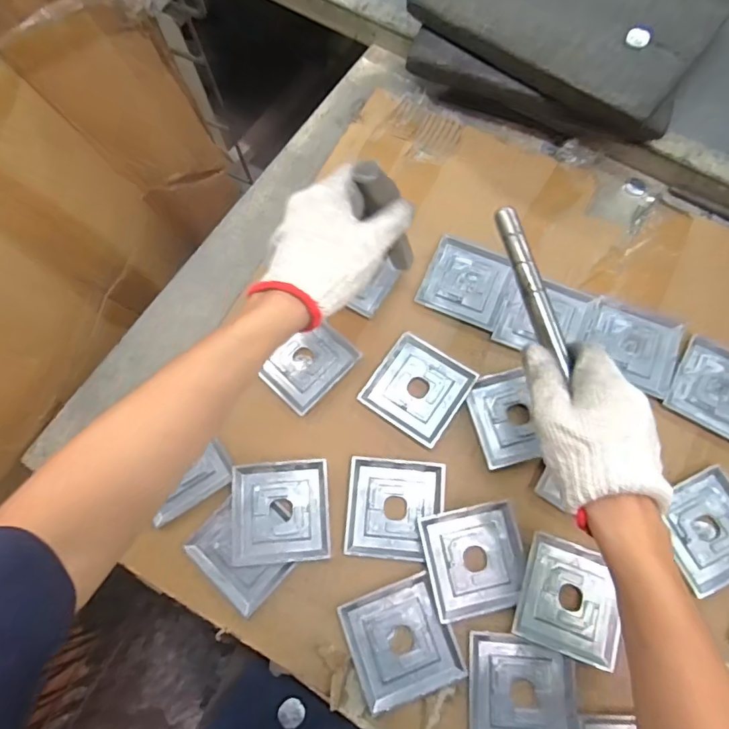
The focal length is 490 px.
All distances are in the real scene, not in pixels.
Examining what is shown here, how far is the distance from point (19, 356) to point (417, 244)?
45.8 cm

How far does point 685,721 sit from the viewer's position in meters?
0.284

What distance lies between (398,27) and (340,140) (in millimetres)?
179

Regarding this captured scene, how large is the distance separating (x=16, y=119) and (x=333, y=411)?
0.428 meters

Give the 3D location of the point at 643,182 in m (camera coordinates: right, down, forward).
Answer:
(0.330, -0.215, 0.577)

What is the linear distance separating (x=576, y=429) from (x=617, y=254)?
12.15 inches

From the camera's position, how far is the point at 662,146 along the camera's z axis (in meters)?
0.563

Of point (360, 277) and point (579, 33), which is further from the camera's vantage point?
point (579, 33)

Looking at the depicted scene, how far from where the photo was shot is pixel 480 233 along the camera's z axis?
55.2 centimetres

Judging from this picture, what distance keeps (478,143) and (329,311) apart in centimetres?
35.6

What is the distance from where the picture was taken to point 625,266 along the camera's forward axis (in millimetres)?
542

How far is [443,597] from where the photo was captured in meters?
0.432

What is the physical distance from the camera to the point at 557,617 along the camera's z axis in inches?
16.59

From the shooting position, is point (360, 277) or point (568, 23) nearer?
point (360, 277)

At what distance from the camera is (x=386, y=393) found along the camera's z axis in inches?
19.55

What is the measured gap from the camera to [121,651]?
36.26 inches

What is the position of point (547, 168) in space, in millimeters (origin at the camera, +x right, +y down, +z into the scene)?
(218, -234, 582)

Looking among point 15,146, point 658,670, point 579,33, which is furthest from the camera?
point 579,33

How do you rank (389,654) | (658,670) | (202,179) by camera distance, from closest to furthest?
(658,670), (389,654), (202,179)

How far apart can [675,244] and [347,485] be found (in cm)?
45.2

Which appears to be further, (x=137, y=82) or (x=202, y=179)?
(x=202, y=179)

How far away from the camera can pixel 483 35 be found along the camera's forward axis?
0.537m

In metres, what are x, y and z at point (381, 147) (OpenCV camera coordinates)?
(0.021, -0.264, 0.592)
